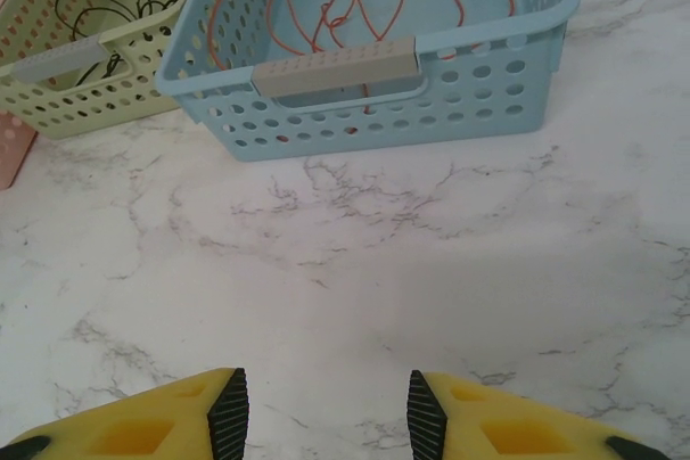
To back away from the green basket at pixel column 25, row 67, should the gripper move toward the left or right side of the image?
A. left B. right
B.
After exchanging the two side halves of this picture, would the right half contain the part of the green basket at pixel column 25, row 67?
A. no B. yes
B.
If we cropped this photo down to only its right half, would the part of the blue basket at pixel column 486, row 91 still be in it?
A. yes B. no
A.
